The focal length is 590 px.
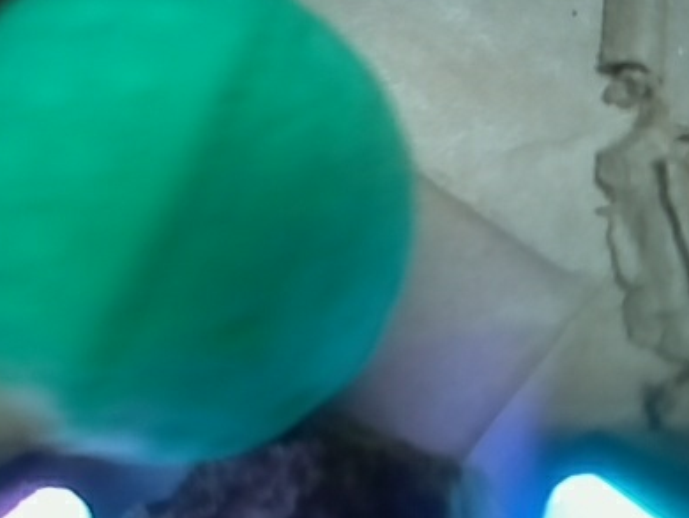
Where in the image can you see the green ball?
[159,197]

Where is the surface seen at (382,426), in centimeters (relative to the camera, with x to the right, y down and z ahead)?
(0.5, 2.0, 7.0)

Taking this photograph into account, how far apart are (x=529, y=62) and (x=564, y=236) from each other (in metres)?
0.021

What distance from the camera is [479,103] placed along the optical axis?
0.070 m

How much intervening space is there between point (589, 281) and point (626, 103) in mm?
21

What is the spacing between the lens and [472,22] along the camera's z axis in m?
0.070

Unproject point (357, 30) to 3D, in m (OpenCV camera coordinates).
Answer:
(0.002, -0.027, 0.070)

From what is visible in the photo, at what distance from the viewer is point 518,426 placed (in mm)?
69

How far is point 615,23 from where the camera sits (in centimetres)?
7.0

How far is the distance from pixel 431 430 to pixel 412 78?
42 millimetres

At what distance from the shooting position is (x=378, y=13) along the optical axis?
0.230 ft

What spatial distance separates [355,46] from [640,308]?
0.045 m

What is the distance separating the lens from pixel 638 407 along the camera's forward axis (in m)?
0.069

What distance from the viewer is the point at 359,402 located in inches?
2.76

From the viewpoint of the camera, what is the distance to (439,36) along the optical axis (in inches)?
2.75
